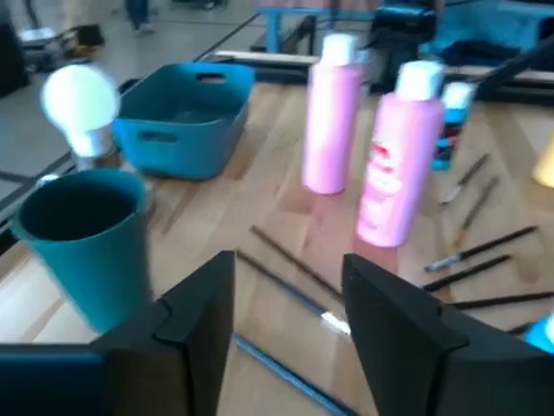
<question>If someone slid the white light bulb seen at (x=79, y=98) over to the teal cup, would it travel up or down in the frame?</question>
<answer>Down.</answer>
<question>gripper goes 40 centimeters forward, fingertips short of the pink paint bottle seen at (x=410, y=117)? Return a boolean.</question>
<answer>False</answer>
<question>In the photo, is the teal cup further right or further left than the pink paint bottle?</question>
<answer>Left.</answer>
<question>Along the horizontal axis of the image, is the white light bulb left or right of the pink paint bottle?</question>
<answer>Left.</answer>
<question>Down or up in the picture: which way must the pink paint bottle go to end up at the teal cup?</question>
<answer>Down.</answer>
<question>If the camera-carrying gripper advances 41 centimeters, do the fingertips stop short of the point even with the teal cup? Return a boolean.</question>
<answer>False</answer>
